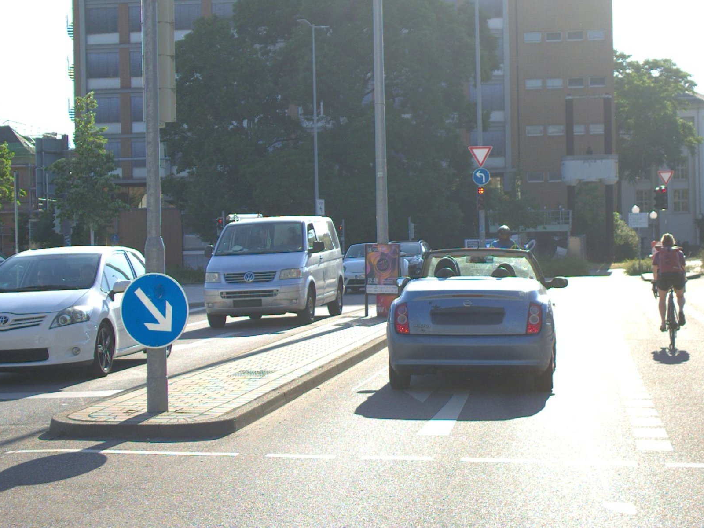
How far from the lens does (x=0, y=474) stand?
32.5 ft

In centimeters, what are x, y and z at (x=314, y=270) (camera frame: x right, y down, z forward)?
(-65, 11, 2658)

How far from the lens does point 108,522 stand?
325 inches

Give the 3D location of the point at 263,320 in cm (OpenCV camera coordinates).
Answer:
(-169, 108, 2868)

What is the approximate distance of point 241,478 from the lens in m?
9.67

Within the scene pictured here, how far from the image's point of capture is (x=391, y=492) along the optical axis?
912 cm

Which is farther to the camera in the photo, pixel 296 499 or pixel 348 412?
pixel 348 412

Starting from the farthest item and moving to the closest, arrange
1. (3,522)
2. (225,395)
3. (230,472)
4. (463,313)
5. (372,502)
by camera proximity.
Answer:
1. (463,313)
2. (225,395)
3. (230,472)
4. (372,502)
5. (3,522)

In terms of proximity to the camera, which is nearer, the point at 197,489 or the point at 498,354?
the point at 197,489

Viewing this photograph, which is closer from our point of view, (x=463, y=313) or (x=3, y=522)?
(x=3, y=522)

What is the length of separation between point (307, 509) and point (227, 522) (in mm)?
589

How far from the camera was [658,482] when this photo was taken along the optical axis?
9.53 metres

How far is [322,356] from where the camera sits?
1784 centimetres

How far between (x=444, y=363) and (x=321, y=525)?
20.4ft

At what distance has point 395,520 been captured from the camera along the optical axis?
8.29 meters

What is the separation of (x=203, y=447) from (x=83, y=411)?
2879 millimetres

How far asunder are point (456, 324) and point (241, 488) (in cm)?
532

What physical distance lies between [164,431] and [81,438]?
650 mm

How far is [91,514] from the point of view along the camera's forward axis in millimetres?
8496

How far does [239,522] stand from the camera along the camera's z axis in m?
8.34

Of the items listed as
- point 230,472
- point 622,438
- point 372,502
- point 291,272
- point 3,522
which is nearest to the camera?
point 3,522

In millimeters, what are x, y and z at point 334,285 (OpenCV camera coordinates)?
(-321, 388, 27734)

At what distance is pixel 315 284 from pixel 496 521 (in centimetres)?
1825
